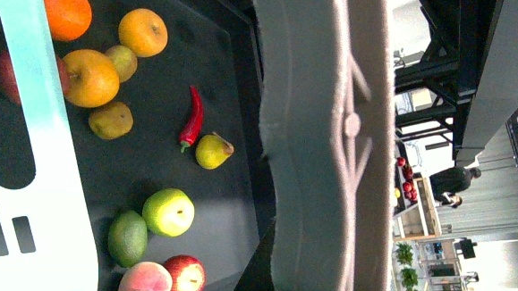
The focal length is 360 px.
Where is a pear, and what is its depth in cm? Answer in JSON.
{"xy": [213, 152], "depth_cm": 74.2}
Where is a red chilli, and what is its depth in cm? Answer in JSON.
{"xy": [196, 121], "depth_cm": 75.0}
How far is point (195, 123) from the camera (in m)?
0.745
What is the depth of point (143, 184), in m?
0.610
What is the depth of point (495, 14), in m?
0.357
